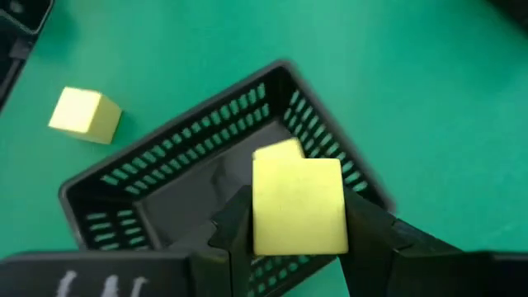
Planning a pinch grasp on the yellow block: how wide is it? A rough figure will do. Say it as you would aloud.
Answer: Three centimetres.
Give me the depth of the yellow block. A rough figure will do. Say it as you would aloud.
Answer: Eight centimetres.
